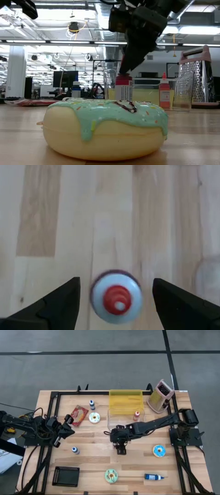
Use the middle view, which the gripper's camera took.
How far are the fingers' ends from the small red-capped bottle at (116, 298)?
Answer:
24 mm.
